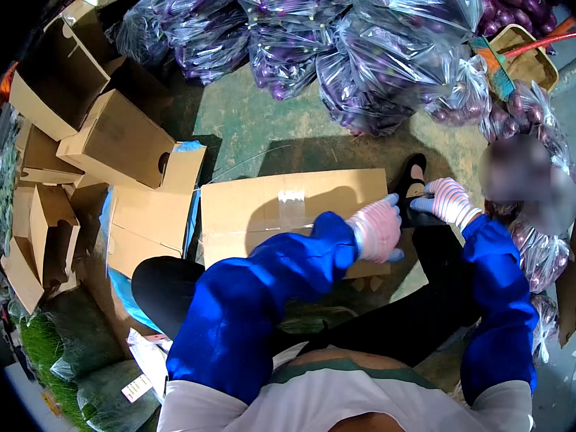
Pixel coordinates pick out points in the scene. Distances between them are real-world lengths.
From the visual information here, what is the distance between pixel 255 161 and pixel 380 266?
53.5 centimetres

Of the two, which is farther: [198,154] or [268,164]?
[268,164]

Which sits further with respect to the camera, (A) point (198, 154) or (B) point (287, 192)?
(A) point (198, 154)

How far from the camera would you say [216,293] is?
8.40 inches

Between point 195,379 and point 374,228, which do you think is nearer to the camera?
point 195,379

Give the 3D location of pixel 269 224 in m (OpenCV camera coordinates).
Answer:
(-0.033, 0.015, 0.389)

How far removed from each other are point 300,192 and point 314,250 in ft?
0.471

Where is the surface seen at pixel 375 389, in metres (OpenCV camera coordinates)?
(0.085, 0.178, 0.160)

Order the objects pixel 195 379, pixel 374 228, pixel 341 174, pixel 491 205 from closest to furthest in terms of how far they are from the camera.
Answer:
pixel 195 379
pixel 374 228
pixel 341 174
pixel 491 205

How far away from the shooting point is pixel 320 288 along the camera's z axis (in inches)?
10.04

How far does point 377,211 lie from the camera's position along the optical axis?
33.4 centimetres

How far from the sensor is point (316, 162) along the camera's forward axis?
695 mm

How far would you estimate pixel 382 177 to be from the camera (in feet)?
1.183

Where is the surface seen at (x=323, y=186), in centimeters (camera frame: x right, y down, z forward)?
(6.0, -5.1, 37.6)

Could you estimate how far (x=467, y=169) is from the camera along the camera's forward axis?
0.615 m

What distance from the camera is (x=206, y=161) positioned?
0.739 metres

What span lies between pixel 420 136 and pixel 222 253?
2.410ft

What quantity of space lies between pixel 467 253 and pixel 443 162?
52.3 cm

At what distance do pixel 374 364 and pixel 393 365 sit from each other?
27 mm

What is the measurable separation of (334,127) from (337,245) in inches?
21.90

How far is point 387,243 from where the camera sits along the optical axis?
1.055 ft

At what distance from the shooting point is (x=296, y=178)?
0.385m

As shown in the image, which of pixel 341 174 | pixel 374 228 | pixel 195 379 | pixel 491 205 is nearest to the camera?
pixel 195 379
